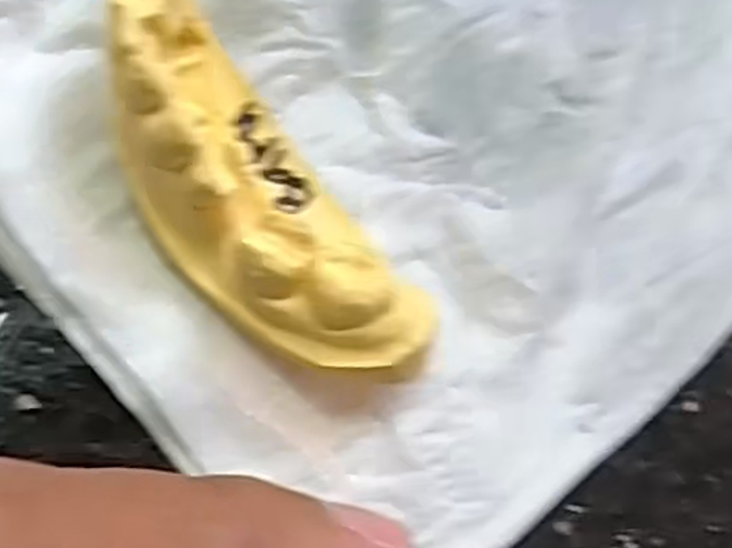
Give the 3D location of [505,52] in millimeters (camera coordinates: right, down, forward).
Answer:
(20, -32, 143)

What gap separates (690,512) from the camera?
14.6cm

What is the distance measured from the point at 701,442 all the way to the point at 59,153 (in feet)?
0.34

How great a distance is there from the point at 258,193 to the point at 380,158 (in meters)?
0.02

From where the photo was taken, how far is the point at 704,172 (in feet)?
0.49

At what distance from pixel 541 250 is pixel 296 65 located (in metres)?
0.04

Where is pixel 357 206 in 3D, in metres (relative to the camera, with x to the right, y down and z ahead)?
(-0.002, -0.010, 0.137)

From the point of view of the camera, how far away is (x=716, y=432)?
149mm

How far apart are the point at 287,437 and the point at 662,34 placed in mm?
86

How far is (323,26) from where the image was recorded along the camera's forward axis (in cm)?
13.7

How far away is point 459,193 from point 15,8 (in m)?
0.07

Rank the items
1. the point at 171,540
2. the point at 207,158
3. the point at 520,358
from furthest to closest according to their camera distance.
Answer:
1. the point at 520,358
2. the point at 207,158
3. the point at 171,540

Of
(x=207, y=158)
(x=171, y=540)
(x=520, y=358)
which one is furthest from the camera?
(x=520, y=358)

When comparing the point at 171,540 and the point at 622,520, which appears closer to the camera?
the point at 171,540

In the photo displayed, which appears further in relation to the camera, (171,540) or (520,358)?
(520,358)

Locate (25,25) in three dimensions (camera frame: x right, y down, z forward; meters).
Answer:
(-0.046, -0.034, 0.124)

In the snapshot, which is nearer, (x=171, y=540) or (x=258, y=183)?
(x=171, y=540)

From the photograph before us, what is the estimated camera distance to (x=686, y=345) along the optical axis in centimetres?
14.6

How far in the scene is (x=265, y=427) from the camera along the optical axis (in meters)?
0.13

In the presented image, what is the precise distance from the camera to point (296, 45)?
5.36 inches

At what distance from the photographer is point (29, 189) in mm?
119

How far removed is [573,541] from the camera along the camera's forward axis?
0.14 meters
